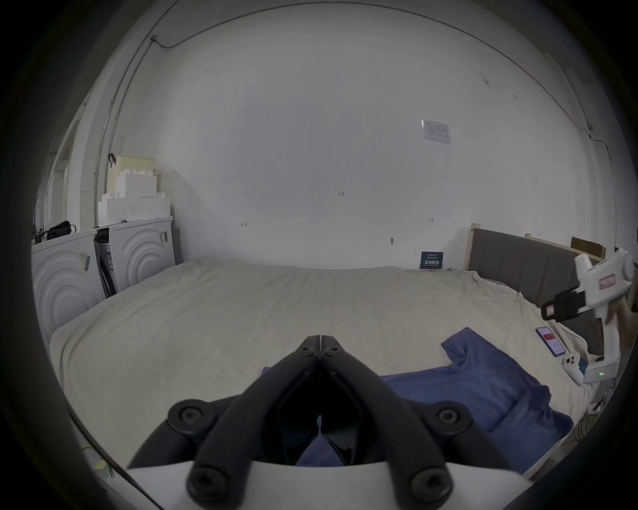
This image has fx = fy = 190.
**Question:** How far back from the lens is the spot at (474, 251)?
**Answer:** Roughly 0.965 metres.

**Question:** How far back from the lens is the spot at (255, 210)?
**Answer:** Roughly 1.173 metres.

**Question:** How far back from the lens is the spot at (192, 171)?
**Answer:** Roughly 1.142 metres.

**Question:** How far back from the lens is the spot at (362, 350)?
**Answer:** Roughly 0.433 metres.

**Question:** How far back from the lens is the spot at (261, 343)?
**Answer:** Roughly 0.446 metres.

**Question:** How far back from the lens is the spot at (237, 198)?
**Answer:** Roughly 1.165 metres.

